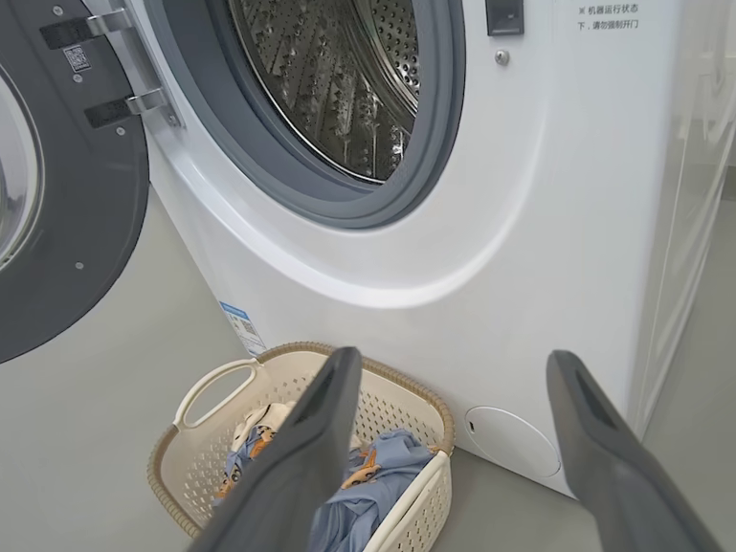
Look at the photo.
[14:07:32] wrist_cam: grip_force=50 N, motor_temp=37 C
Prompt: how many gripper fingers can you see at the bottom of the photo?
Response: two fingers

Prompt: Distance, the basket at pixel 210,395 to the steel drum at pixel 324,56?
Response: 40.6 cm.

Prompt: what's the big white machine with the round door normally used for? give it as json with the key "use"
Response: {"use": "washing clothes"}

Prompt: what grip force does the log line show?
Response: 50 N

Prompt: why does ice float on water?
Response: ice floats because it's less dense than liquid water.

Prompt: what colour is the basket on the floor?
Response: the basket is beige.

